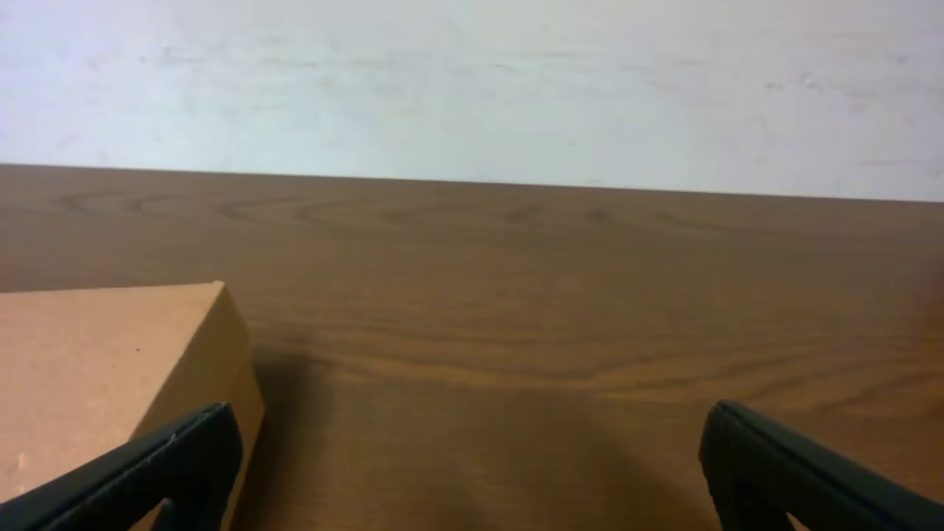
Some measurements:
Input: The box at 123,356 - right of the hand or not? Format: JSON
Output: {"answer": false}
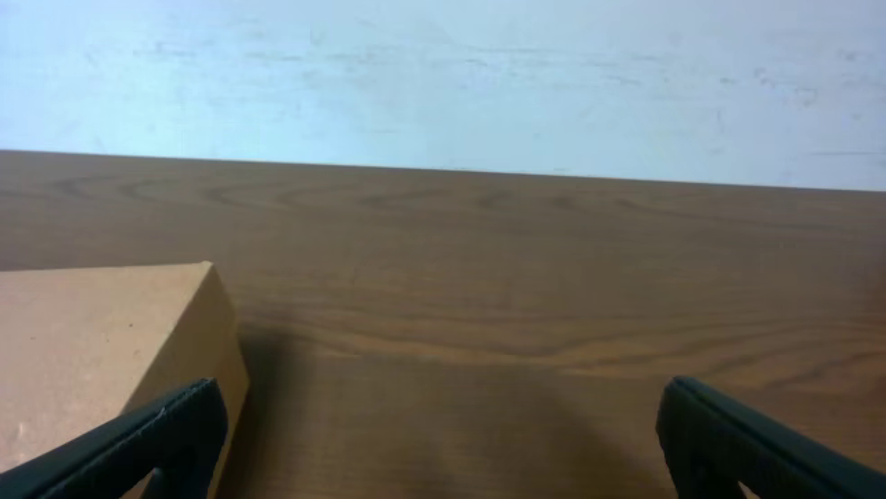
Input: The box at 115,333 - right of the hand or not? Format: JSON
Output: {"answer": false}
